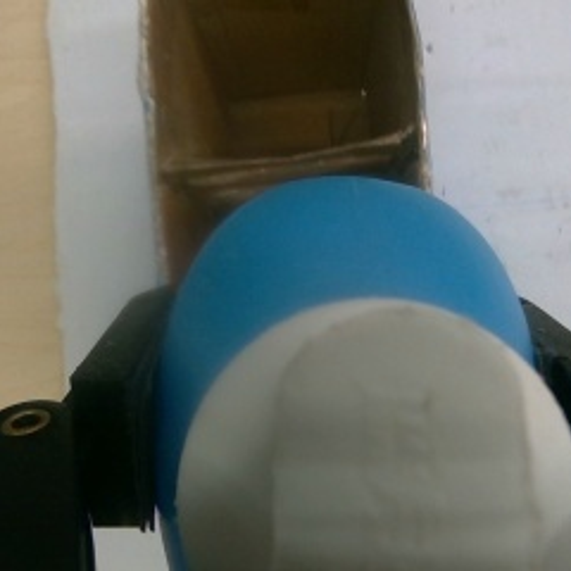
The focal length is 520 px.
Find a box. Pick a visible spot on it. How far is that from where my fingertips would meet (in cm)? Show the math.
Where the fingertips would meet: pixel (318, 320), depth ~ 11.4 cm
Box: pixel (281, 89), depth ~ 35.0 cm
Ahead = object depth - fingertip depth = 35.0 - 11.4 = 23.6 cm
Right of the fingertips ~ -0.4 cm
Down from the fingertips ~ -14.1 cm
Total distance = sqrt(ahead**2 + right**2 + down**2) = sqrt(23.6**2 + (-0.4)**2 + (-14.1)**2) = 27.5 cm
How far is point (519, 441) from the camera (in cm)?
5.7
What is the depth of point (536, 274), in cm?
34.6
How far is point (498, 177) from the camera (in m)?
0.351
